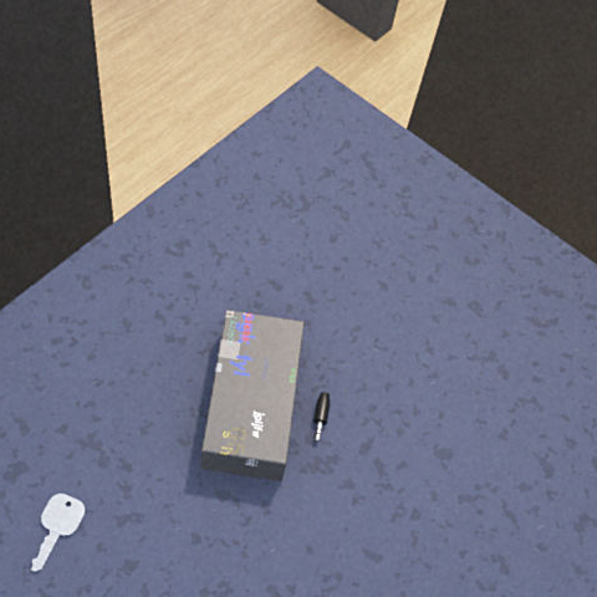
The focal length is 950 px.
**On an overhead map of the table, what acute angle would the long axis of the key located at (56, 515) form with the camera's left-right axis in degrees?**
around 69 deg

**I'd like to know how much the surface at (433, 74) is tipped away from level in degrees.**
around 90 deg

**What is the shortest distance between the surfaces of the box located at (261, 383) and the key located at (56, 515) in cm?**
around 8.1 centimeters

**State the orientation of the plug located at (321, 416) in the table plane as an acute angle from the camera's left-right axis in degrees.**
around 81 deg

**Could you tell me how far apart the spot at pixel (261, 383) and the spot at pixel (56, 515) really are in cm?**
around 16.0 centimeters

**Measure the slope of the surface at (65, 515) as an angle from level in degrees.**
around 0 deg

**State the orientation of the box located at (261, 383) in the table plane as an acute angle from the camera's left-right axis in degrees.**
around 84 deg

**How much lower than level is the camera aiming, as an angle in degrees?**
around 59 deg

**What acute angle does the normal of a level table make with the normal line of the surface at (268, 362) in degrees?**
around 0 deg

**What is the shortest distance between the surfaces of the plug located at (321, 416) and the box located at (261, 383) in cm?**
around 1.6 centimeters

